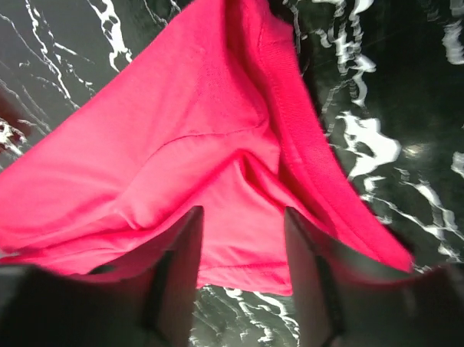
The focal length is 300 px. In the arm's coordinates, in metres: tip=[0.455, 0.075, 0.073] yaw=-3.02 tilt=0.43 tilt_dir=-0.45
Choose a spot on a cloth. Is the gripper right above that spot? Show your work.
Cloth: pixel (208, 123)
Going straight down, the gripper lands at: (270, 162)
Offset right in the picture ≈ -0.040 m
Offset up in the picture ≈ 0.021 m
Picture right, in the arm's axes = (cos(yaw), sin(yaw)) = (cos(-3.02), sin(-3.02)) = (-0.993, -0.121)
Picture up, in the arm's axes = (-sin(yaw), cos(yaw)) = (0.121, -0.993)
Move = offset right · picture right + offset up · picture up = -0.040 · (-0.993, -0.121) + 0.021 · (0.121, -0.993) = (0.042, -0.016) m
Target = tip + move = (0.455, 0.075) + (0.042, -0.016) = (0.497, 0.059) m
Distance to move = √(0.042² + (-0.016)²) = 0.045 m
Lined up (within 0.02 m)? 0.045 ≥ 0.02, so no
